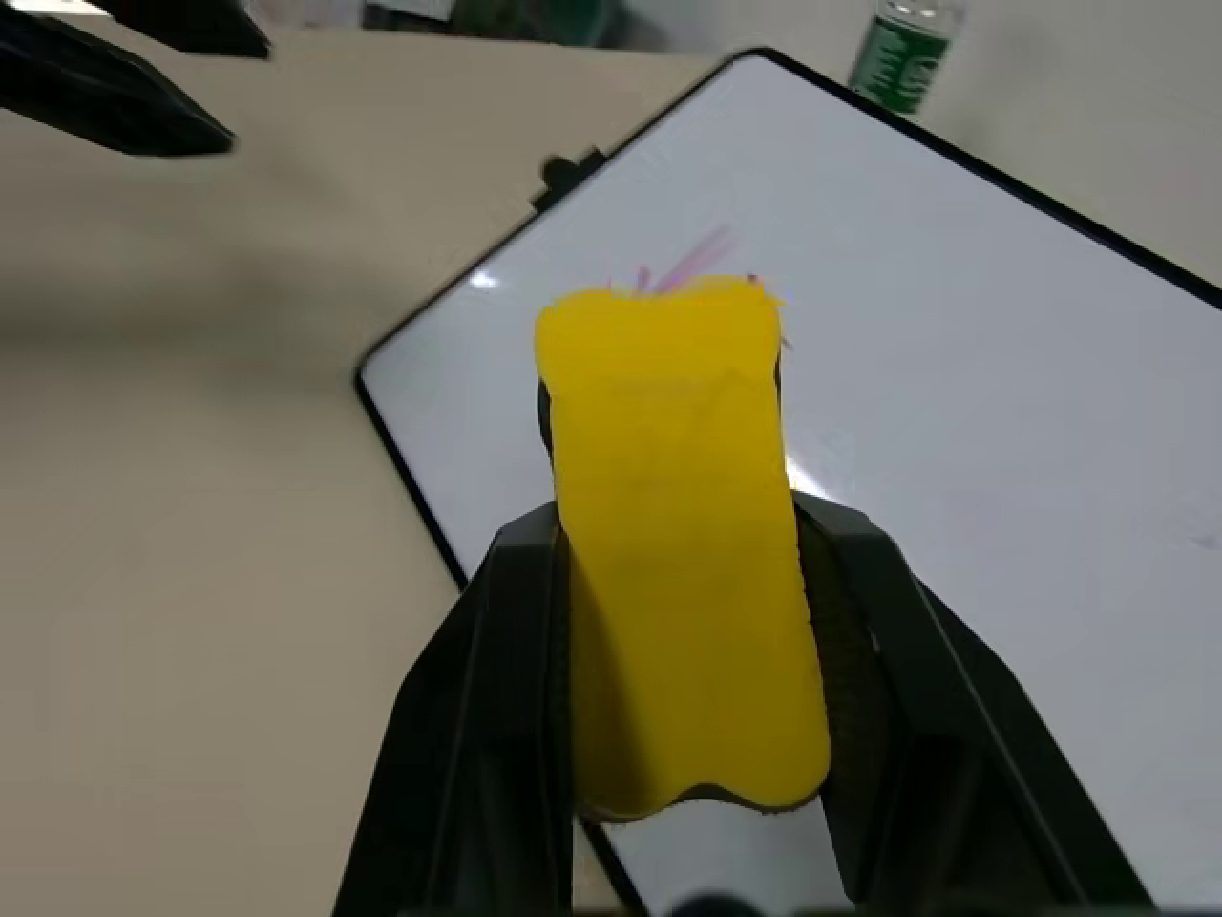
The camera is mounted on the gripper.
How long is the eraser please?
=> 2.3in
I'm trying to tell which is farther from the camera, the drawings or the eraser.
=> the drawings
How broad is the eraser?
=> 1.0in
